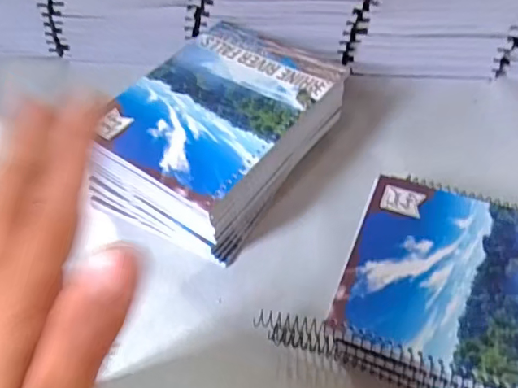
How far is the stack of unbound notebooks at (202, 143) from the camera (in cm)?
46.7
